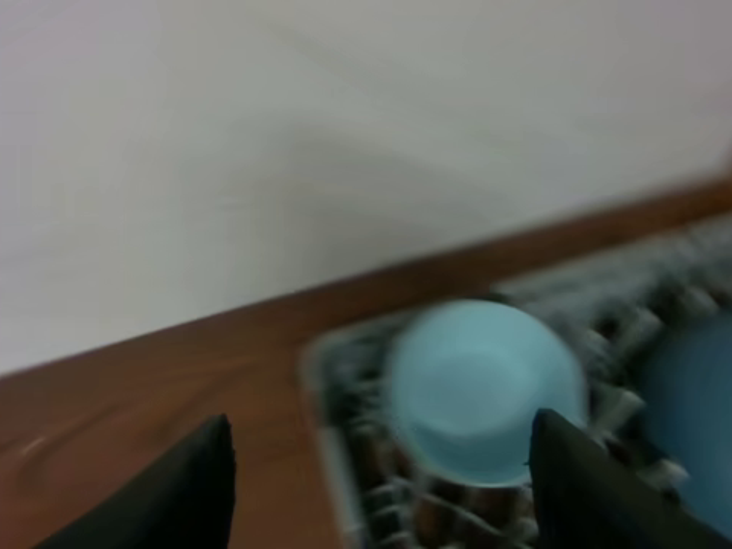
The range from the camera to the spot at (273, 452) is 16.9 in.
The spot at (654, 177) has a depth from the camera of 22.1 in.
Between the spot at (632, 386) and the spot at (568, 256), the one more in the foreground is the spot at (632, 386).
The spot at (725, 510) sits 12.2 in from the camera.
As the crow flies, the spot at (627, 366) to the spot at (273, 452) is 12.5 in.
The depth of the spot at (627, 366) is 16.7 in.
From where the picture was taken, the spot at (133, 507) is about 2.6 in away.
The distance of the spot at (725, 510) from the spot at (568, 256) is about 11.1 in.
